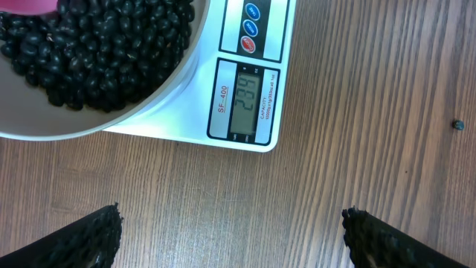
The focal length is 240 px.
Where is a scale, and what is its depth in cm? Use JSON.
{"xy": [225, 110], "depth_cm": 20.2}
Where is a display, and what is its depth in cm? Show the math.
Pixel: (243, 117)
Opposite edges: (242, 133), (248, 74)
Span in pixels = sqrt((248 - 242)**2 + (133 - 74)**2) = 59 px
True span ~ 5.0 cm
Depth = focal length * true span / span in pixels = 240 * 5.0 / 59 = 20.3 cm
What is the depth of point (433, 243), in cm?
23.1
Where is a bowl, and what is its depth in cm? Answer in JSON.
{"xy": [33, 121], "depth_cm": 14.3}
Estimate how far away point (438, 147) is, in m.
0.23
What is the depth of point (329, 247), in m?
0.23
